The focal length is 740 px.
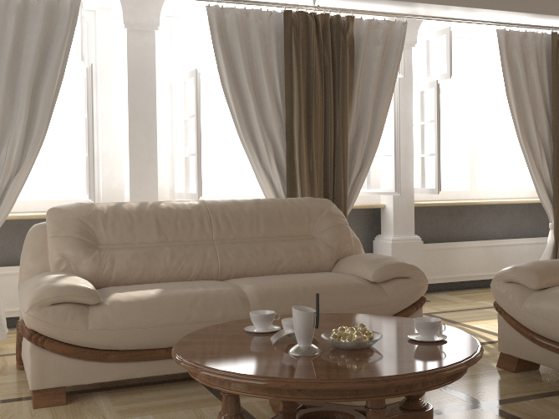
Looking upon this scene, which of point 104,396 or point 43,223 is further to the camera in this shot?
point 43,223

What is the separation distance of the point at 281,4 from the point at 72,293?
2.67 meters

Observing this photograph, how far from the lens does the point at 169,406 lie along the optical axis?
334 cm

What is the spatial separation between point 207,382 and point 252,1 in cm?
320

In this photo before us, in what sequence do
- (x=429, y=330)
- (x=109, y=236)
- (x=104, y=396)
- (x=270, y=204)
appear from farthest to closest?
(x=270, y=204) → (x=109, y=236) → (x=104, y=396) → (x=429, y=330)

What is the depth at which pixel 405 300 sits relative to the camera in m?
4.01

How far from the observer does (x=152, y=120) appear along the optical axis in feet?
17.2

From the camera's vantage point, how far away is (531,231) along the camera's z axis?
22.9 feet

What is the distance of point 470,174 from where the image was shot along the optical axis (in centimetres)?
683

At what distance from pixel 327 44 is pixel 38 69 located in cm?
197

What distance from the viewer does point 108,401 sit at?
11.3ft

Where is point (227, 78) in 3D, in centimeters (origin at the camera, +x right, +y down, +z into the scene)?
(-35, -90, 504)

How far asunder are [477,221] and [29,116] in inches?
159

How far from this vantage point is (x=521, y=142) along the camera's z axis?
603 centimetres

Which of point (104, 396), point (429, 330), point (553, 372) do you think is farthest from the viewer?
point (553, 372)

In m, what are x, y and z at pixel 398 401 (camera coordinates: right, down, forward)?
(0.49, 0.79, 3.07)

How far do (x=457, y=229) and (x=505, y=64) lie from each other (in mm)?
1558

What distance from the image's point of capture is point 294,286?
3842 millimetres

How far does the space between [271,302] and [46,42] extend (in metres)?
2.27

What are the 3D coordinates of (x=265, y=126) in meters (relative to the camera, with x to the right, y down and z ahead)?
(-0.10, -0.59, 5.22)

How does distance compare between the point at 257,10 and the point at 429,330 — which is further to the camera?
the point at 257,10

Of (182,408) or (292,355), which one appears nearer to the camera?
(292,355)

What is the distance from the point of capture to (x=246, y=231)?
433cm
